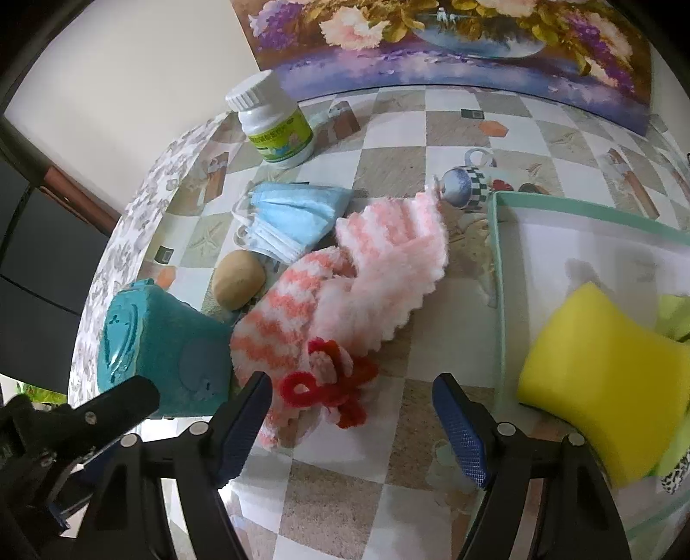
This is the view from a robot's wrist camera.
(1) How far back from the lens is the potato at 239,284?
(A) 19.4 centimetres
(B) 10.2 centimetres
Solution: A
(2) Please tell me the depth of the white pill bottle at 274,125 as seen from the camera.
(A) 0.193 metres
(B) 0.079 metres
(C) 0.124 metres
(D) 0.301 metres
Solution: A
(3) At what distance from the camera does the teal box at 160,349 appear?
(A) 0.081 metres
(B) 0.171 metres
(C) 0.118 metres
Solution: C
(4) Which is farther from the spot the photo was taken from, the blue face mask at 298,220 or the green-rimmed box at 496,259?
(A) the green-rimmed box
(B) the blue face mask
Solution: B
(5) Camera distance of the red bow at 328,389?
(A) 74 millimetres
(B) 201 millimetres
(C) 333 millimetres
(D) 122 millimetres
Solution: D
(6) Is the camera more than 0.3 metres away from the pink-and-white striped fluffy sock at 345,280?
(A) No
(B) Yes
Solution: A
